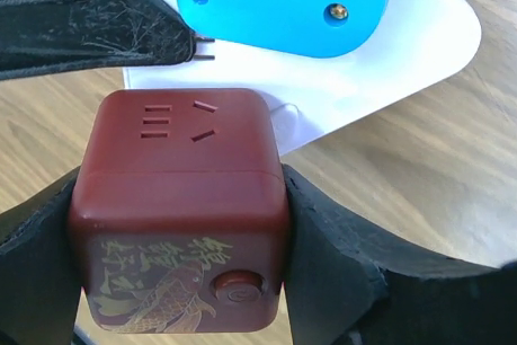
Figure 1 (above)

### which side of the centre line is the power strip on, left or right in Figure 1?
right

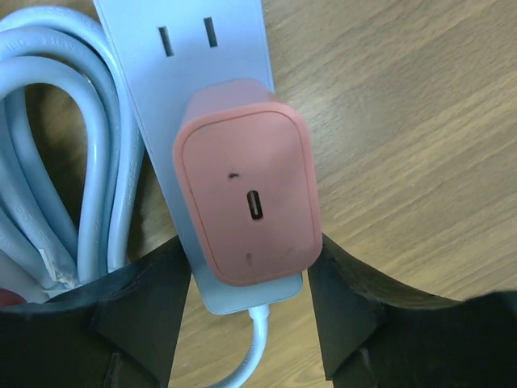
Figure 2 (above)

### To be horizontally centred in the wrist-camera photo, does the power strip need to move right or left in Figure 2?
right

